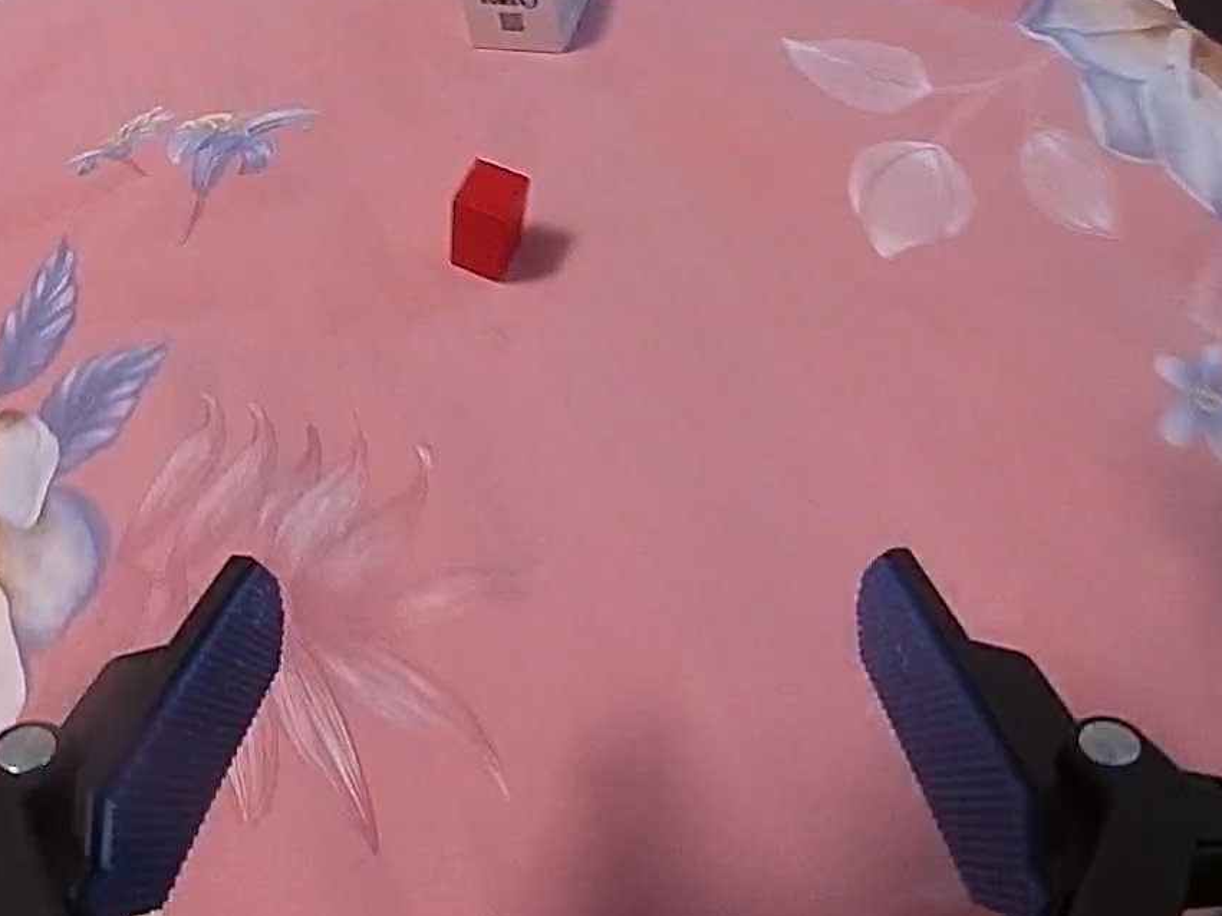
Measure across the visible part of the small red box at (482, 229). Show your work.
Physical span ≈ 3.8 cm
Edge pixels: (468, 271), (505, 167)
Span in the image = √((505 − 468)² + (271 − 167)²) = 110 px
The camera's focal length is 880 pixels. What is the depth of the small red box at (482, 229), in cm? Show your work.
Depth = focal length × physical span / span in the image = 880 × 3.8 / 110 = 30.4 cm
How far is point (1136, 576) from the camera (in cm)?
21.3
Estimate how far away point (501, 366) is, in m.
0.283
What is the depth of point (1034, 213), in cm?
28.7
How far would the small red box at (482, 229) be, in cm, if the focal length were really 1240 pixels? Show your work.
Depth = focal length × physical span / span in the image = 1240 × 3.8 / 110 = 42.8 cm
